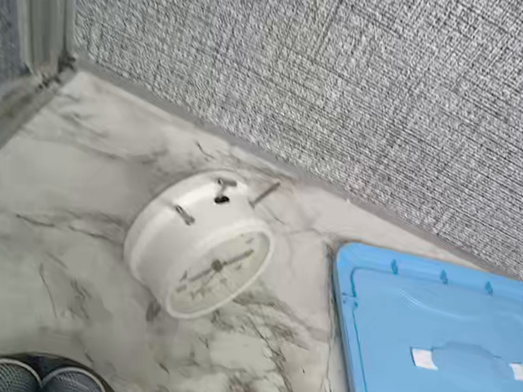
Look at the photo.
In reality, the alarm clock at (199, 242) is 9.7 cm wide.
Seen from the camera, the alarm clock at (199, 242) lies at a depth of 29.5 cm.
